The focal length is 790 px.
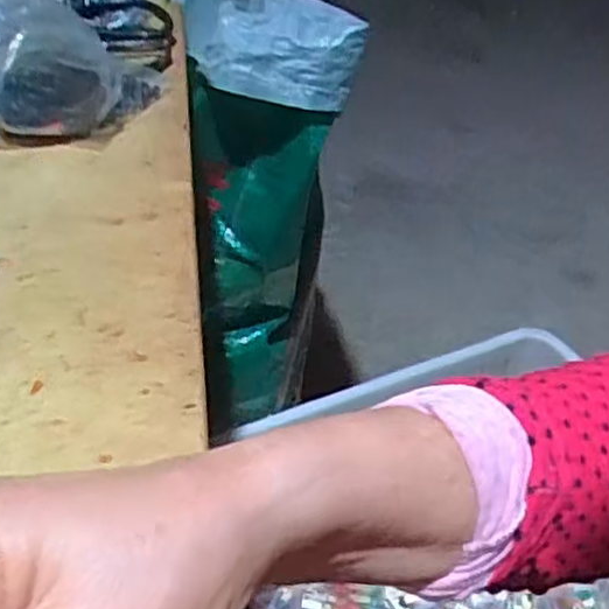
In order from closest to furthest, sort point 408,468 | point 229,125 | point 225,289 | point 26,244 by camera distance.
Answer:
point 408,468 < point 26,244 < point 229,125 < point 225,289

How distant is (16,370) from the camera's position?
39.9cm

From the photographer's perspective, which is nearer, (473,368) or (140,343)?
(140,343)

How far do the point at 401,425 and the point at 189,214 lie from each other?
281 millimetres

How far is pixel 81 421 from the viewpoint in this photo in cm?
37.5

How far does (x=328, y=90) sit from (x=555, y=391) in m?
0.459

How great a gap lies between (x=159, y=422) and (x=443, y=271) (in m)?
1.349

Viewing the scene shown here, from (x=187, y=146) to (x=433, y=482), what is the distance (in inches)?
14.83

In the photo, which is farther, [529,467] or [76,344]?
[76,344]

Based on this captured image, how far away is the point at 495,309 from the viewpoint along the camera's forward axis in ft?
5.491

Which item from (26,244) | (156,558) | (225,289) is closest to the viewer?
(156,558)

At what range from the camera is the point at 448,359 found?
1.028m

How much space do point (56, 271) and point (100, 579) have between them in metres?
0.303

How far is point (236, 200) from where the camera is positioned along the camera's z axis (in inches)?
31.32

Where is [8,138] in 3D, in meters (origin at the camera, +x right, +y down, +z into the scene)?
(-0.208, -0.117, 0.554)

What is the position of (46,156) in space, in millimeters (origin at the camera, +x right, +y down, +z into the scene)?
(-181, -103, 551)

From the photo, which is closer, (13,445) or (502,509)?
(502,509)

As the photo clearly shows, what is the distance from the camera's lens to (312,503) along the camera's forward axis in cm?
22.2

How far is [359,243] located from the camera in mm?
1603

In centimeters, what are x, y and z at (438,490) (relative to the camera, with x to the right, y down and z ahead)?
(4.4, 6.1, 25.9)

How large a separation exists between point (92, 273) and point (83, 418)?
107mm

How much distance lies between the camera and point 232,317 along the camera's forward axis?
854 mm

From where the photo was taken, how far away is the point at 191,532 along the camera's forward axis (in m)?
0.195
